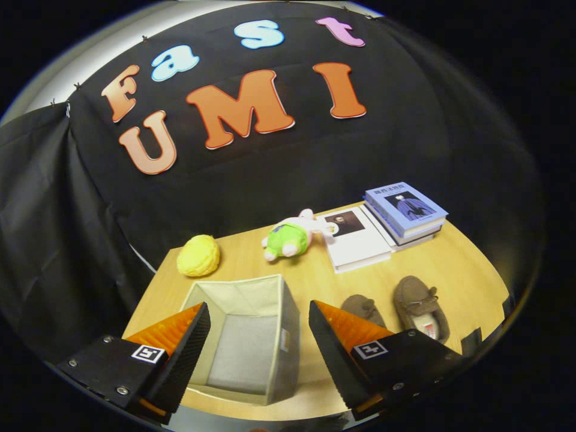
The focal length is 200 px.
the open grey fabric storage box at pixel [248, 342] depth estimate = 12.9 in
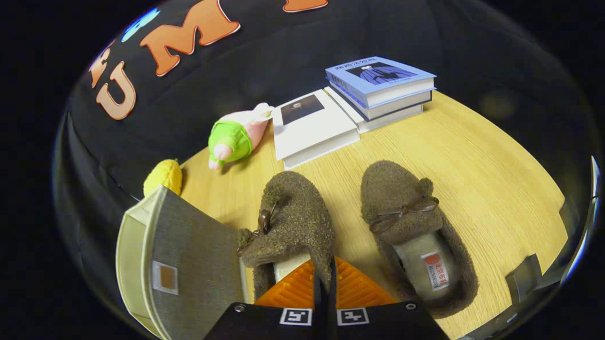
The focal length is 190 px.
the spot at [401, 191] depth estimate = 6.5 in
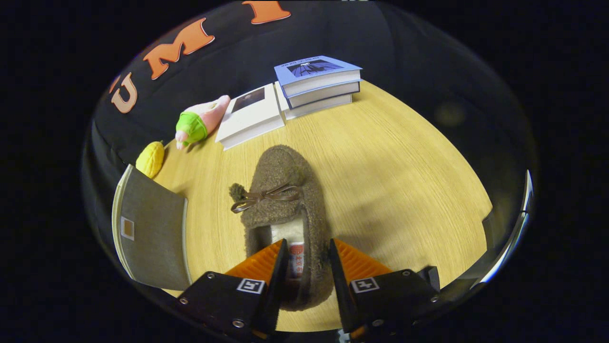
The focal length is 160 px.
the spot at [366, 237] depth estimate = 6.6 in
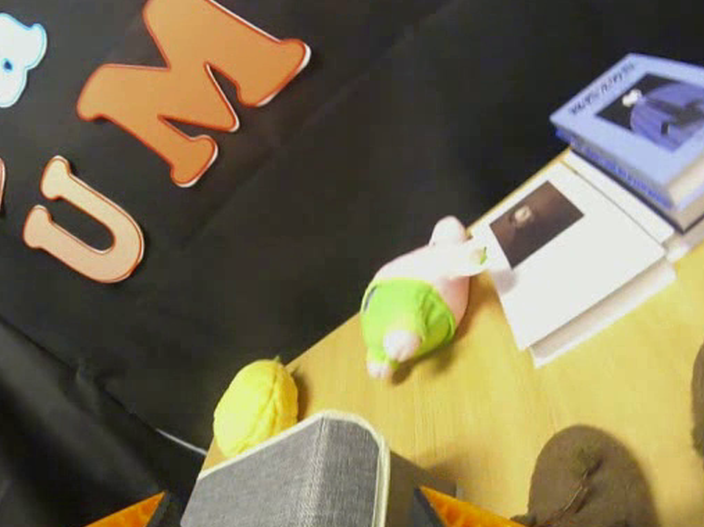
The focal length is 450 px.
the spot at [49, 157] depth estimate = 29.8 in
